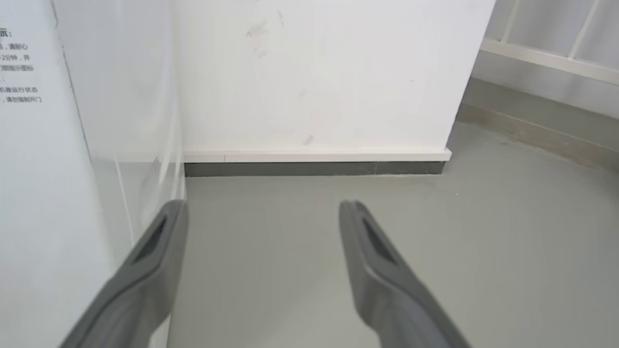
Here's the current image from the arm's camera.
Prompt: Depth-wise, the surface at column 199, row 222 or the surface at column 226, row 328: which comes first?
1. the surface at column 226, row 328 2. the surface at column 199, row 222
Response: 1

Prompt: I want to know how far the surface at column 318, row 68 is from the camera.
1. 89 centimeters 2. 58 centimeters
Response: 1

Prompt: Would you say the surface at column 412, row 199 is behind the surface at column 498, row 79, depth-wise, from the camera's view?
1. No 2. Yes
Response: 1

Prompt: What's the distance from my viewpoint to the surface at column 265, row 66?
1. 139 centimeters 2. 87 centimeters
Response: 2

